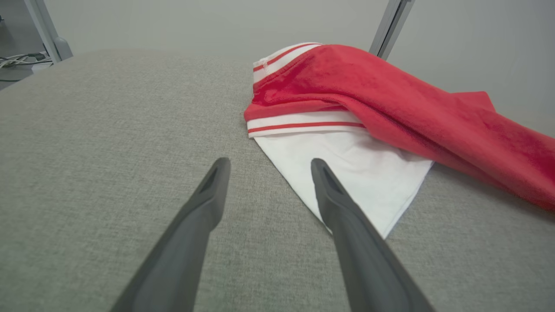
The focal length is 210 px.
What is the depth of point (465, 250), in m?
0.145
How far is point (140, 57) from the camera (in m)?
0.335
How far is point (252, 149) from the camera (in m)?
0.189
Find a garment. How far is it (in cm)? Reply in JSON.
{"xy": [380, 171], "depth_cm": 18.3}
